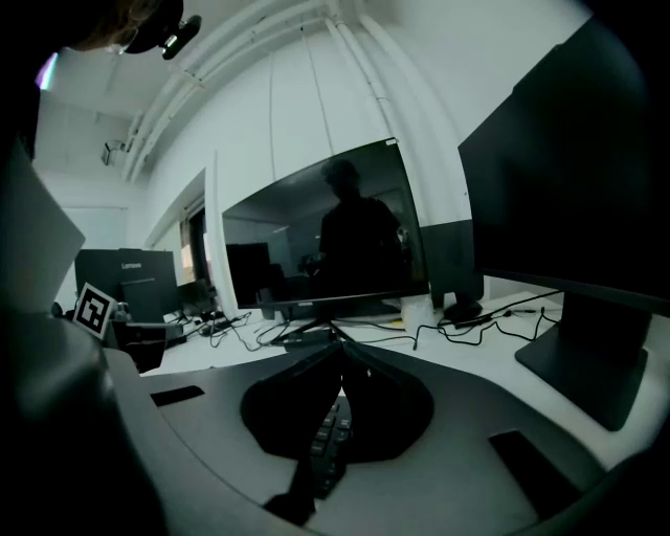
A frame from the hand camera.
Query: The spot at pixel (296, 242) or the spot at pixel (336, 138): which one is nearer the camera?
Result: the spot at pixel (296, 242)
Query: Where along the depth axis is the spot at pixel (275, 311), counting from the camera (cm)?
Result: 58.1cm
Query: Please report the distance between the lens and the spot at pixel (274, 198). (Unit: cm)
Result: 41.0cm
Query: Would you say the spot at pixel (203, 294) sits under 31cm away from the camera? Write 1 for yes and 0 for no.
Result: 0
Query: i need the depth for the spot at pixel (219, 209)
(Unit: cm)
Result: 78.8cm
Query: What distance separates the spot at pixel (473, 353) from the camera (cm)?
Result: 22.0cm
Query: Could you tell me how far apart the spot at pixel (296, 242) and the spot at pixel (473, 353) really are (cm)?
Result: 46.3cm
